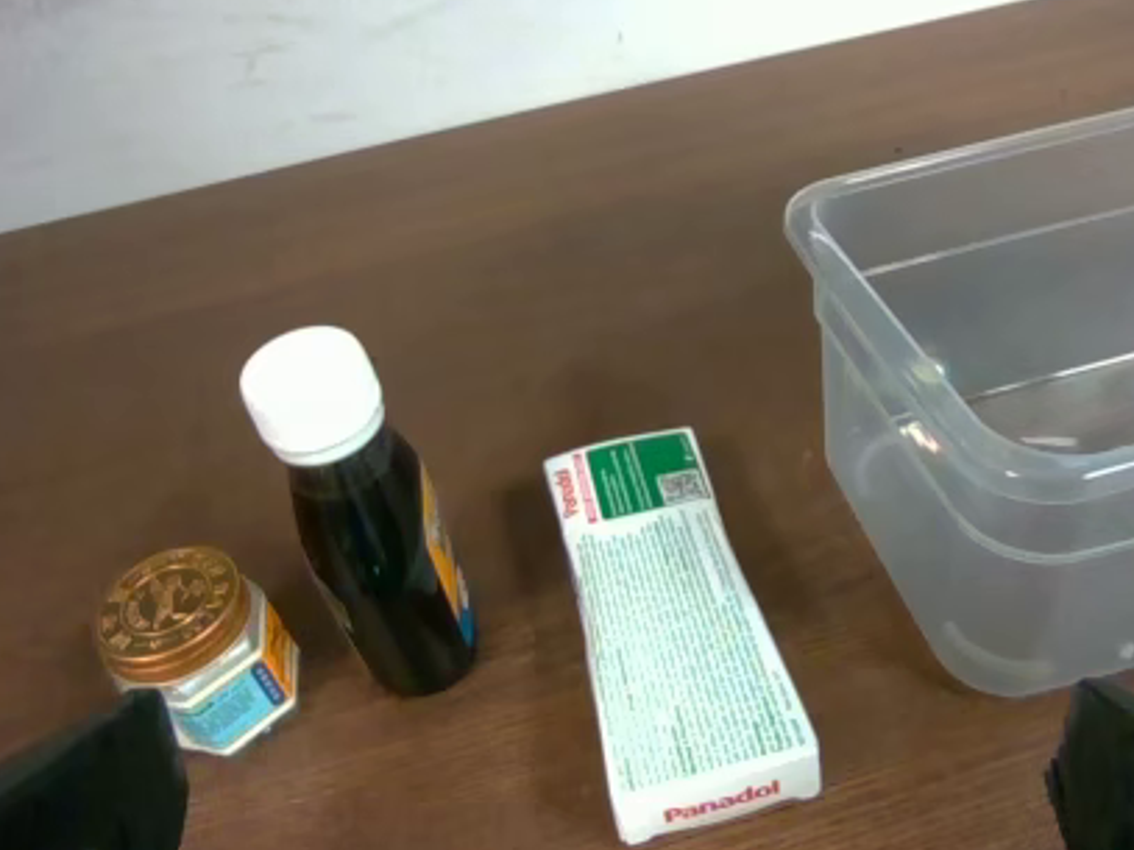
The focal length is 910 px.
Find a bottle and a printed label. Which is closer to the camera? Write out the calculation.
Bottle: at (360, 486), depth: about 22.1 cm
Printed label: at (441, 553), depth: about 25.2 cm
Compare the depths: 22.1 < 25.2
Closer: bottle
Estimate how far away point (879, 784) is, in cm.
23.4
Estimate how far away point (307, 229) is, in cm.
51.0
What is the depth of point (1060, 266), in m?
0.303
